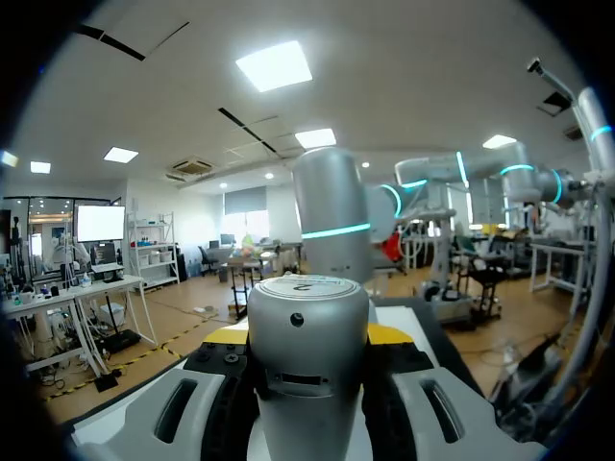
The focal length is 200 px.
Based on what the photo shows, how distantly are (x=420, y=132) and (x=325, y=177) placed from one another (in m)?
3.504

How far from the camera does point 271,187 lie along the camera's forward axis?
532.5cm

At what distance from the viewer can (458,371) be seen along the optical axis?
0.275 metres

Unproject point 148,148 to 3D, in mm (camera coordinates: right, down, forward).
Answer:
(-2686, -1465, 2284)

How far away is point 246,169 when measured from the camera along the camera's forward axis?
13.534 feet

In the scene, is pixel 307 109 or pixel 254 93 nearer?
pixel 254 93

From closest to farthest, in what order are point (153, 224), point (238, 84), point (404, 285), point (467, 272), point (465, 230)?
point (238, 84), point (467, 272), point (404, 285), point (153, 224), point (465, 230)

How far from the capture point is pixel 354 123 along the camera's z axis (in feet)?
8.766

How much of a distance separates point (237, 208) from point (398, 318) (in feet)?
18.091

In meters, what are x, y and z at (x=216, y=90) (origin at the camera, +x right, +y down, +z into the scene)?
(-1.019, -1.567, 1.572)

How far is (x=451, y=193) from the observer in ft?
14.508

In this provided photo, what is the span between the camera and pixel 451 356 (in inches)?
13.18

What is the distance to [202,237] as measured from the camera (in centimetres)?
539.3

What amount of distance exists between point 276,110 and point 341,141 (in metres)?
1.502

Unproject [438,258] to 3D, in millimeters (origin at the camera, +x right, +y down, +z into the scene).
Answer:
(1405, 237, 1948)

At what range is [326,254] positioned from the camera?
25.7cm

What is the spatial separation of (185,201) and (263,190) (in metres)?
2.280

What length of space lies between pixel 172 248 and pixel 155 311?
2.381m

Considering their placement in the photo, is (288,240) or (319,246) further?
(288,240)

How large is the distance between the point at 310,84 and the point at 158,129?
83.24 inches

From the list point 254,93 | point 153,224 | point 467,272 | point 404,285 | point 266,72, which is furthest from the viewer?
point 153,224

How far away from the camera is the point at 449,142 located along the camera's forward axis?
2943 mm

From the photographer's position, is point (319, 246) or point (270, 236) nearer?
point (319, 246)
